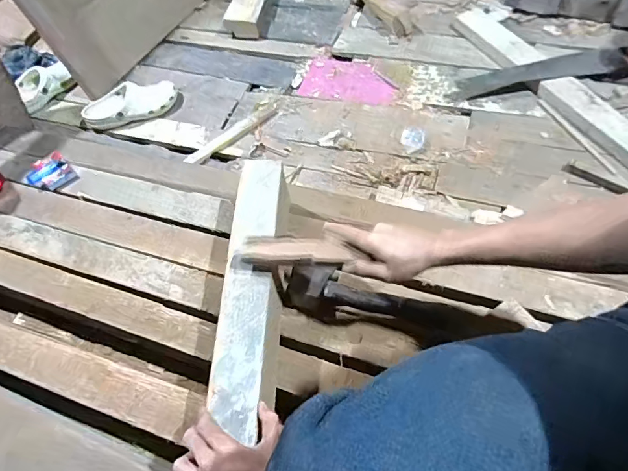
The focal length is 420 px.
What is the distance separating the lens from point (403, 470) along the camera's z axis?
0.716 feet

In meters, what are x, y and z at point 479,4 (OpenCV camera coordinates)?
(0.603, -0.842, 1.534)

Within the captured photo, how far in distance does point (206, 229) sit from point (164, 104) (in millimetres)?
614

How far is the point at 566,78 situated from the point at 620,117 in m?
0.180

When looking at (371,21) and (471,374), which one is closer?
(471,374)

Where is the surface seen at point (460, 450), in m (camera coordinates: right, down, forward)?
(0.080, 0.118, 0.230)

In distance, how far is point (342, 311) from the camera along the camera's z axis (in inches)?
28.62

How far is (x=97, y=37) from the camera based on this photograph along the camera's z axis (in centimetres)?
135.6

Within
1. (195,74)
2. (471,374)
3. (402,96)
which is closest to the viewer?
(471,374)

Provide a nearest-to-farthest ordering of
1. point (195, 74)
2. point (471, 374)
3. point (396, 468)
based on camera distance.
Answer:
1. point (396, 468)
2. point (471, 374)
3. point (195, 74)

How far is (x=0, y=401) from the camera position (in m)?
0.748

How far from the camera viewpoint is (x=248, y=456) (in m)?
0.469

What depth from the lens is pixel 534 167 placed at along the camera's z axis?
1056mm

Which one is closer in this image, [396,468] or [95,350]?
[396,468]

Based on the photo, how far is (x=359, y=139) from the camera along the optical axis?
1.162 m

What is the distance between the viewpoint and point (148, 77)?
1.436m

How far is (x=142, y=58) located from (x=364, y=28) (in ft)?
2.579

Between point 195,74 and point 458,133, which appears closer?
point 458,133

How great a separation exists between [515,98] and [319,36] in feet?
2.314

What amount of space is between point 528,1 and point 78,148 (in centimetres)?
150.1

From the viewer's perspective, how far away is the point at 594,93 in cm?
115.8

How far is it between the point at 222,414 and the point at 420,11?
5.093 ft

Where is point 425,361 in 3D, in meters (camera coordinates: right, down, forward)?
(0.080, 0.090, 0.302)
